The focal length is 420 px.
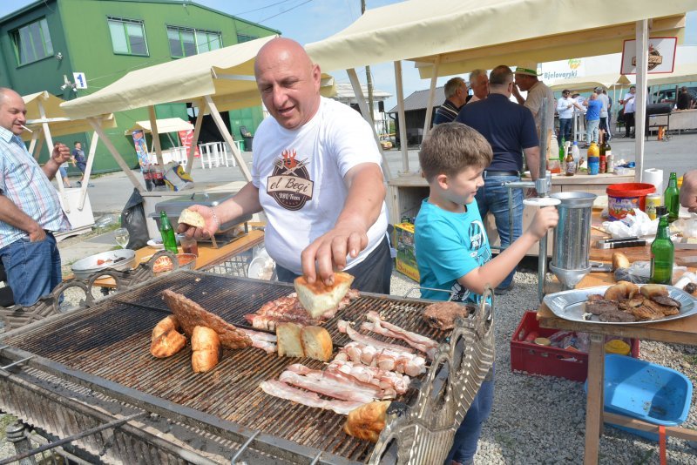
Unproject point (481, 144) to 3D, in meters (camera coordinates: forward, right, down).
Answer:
(2.34, 0.74, -0.49)

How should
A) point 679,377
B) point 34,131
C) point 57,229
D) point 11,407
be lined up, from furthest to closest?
point 34,131 > point 57,229 > point 679,377 > point 11,407

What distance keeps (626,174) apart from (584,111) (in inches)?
648

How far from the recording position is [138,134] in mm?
11914

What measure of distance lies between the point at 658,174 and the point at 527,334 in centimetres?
204

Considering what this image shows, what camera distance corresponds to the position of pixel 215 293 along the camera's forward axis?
2.76 metres

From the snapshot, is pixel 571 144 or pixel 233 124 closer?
pixel 571 144

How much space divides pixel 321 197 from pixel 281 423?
4.39 ft

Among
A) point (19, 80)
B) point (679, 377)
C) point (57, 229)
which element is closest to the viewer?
point (679, 377)

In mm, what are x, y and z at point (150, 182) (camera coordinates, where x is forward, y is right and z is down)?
(7906, -3732, -943)

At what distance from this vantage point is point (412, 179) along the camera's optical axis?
21.5 ft

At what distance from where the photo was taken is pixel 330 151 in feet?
7.92

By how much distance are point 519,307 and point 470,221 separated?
8.91 ft

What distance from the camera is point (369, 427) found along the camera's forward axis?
4.21ft

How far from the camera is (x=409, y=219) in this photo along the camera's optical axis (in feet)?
21.2

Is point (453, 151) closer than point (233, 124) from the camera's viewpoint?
Yes

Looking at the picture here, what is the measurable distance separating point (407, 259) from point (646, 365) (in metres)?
3.24

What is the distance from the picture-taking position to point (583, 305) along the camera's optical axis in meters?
2.17

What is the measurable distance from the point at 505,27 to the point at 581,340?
3252 mm

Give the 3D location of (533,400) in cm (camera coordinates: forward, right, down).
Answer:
(323, 143, 130)

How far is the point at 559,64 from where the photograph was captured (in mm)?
24000

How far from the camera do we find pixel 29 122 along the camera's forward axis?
27.0 ft

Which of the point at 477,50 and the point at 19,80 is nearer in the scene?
the point at 477,50
